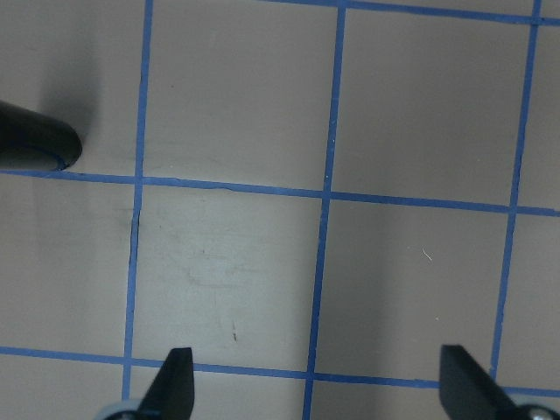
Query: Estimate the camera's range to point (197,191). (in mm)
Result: 518 millimetres
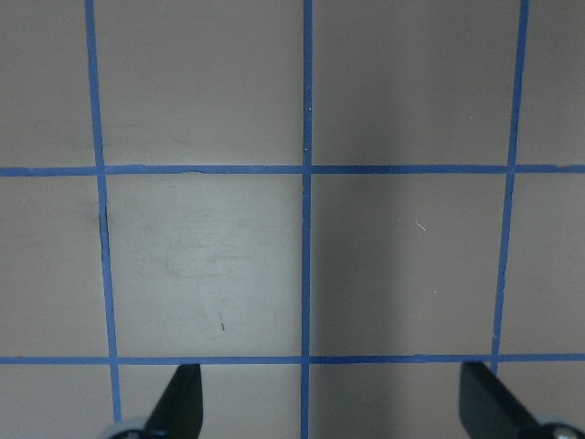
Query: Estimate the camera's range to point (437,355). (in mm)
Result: 534 millimetres
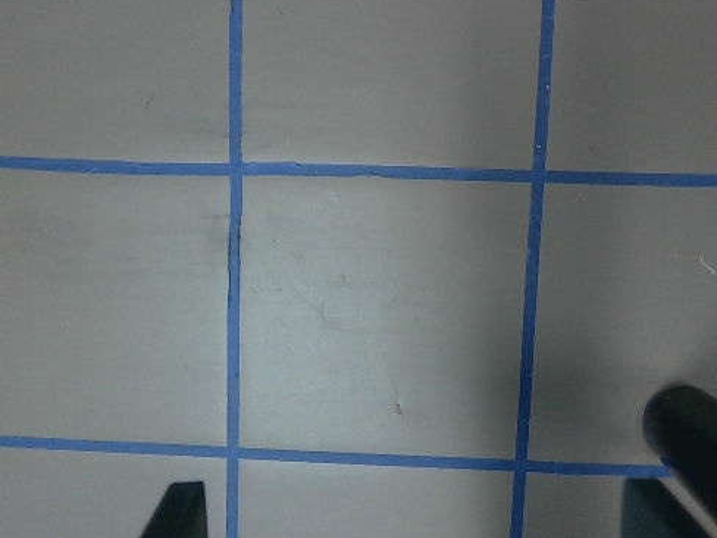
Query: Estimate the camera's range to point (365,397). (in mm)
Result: 565 millimetres
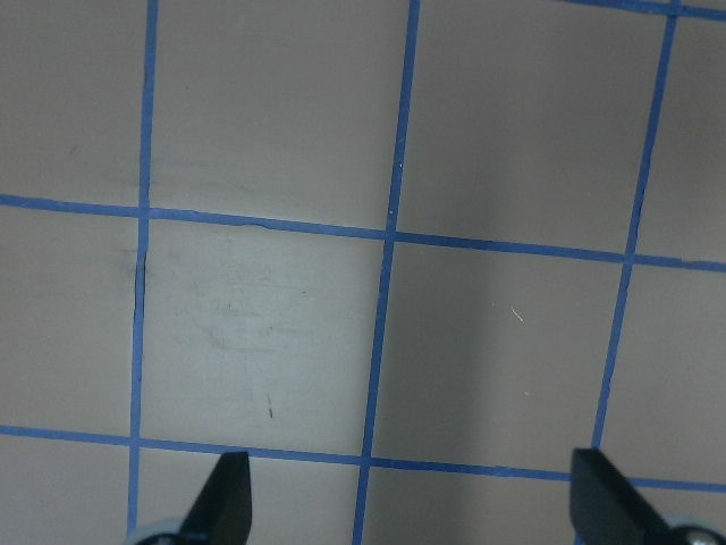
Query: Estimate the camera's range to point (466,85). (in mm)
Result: 498 millimetres
